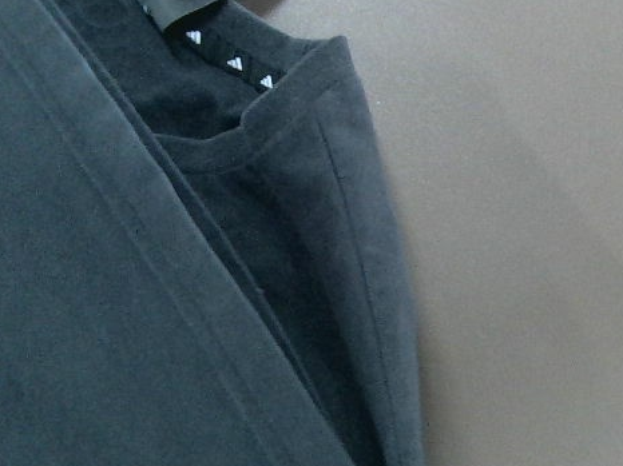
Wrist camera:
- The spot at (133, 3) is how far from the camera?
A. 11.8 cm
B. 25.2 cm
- B. 25.2 cm
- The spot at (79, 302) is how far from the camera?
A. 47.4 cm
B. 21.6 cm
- B. 21.6 cm
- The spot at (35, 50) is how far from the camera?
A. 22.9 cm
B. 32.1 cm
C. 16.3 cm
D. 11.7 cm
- A. 22.9 cm
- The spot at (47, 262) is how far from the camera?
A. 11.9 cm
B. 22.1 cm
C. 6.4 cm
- B. 22.1 cm
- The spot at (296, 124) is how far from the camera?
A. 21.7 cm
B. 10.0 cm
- A. 21.7 cm
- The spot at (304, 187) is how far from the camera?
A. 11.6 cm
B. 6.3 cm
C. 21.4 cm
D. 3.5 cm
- C. 21.4 cm
